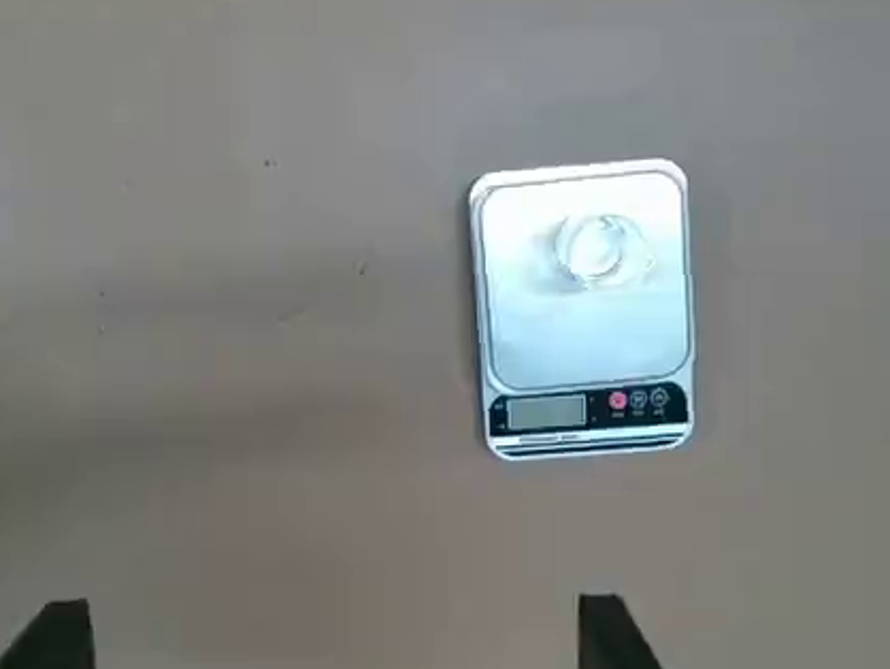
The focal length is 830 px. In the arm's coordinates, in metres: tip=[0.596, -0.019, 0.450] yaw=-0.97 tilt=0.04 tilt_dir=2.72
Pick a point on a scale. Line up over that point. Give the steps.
Scale: pixel (578, 246)
Where the gripper would land: (397, 306)
Error right in the picture ≈ 0.121 m
Error up in the picture ≈ 0.044 m
Picture right, in the arm's axes = (cos(yaw), sin(yaw)) = (cos(-0.97), sin(-0.97)) = (0.565, -0.825)
Picture up, in the arm's axes = (-sin(yaw), cos(yaw)) = (0.825, 0.565)
Move = error right × picture right + error up × picture up = 0.121 × (0.565, -0.825) + 0.044 × (0.825, 0.565) = (0.105, -0.075) m
Target = tip + move = (0.596, -0.019) + (0.105, -0.075) = (0.701, -0.094) m
Distance to move = √(0.105² + (-0.075)²) = 0.129 m
Lined up before moving (within 0.02 m)? 0.129 ≥ 0.02, so no
